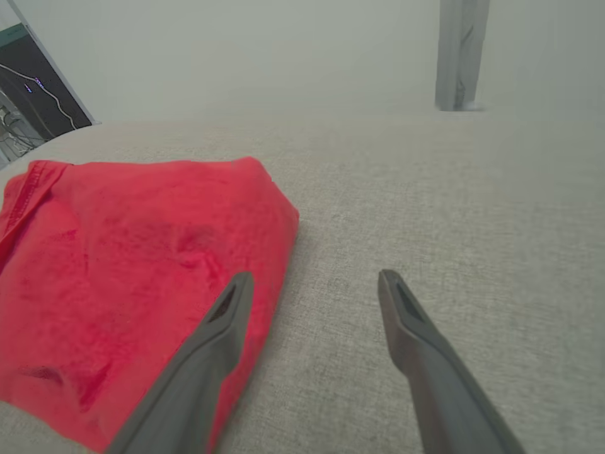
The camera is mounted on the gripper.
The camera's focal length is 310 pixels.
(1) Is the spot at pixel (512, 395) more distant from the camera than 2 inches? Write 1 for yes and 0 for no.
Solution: 1
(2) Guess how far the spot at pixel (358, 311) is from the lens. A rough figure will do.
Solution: 0.15 metres
